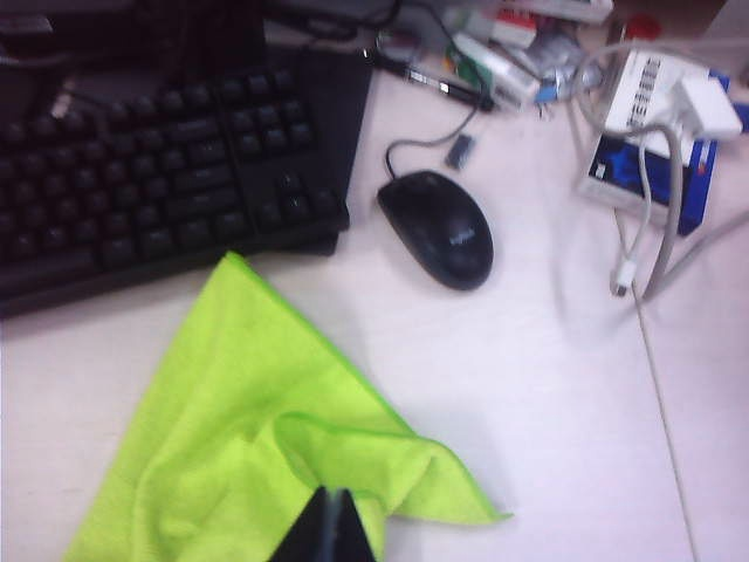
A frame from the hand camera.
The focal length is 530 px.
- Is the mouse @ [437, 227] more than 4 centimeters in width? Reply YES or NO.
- YES.
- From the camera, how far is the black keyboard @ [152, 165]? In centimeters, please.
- Approximately 36.7 centimeters.
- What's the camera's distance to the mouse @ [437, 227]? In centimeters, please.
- Approximately 38.4 centimeters.
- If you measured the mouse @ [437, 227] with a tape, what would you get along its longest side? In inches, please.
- Approximately 4.1 inches.
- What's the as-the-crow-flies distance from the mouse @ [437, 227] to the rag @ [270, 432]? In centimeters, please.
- Approximately 18.1 centimeters.
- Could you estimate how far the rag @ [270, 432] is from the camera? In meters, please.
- Approximately 0.305 meters.
